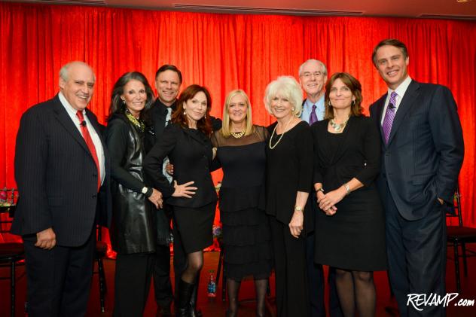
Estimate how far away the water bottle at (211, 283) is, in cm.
377.0
